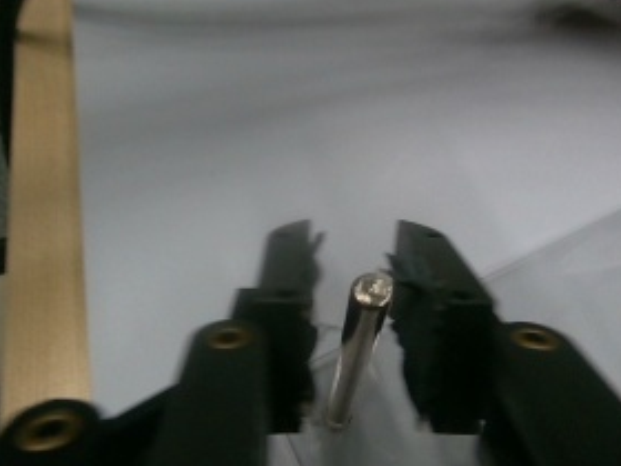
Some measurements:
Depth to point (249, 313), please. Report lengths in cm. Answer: Approximately 7.7 centimetres.
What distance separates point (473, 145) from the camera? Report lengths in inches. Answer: Approximately 7.2 inches.
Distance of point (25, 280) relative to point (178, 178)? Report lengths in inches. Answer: Approximately 2.3 inches.
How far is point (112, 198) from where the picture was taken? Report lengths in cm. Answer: Approximately 16.4 centimetres.
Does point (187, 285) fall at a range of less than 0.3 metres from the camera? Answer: Yes.
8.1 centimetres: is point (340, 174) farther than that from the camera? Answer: Yes.
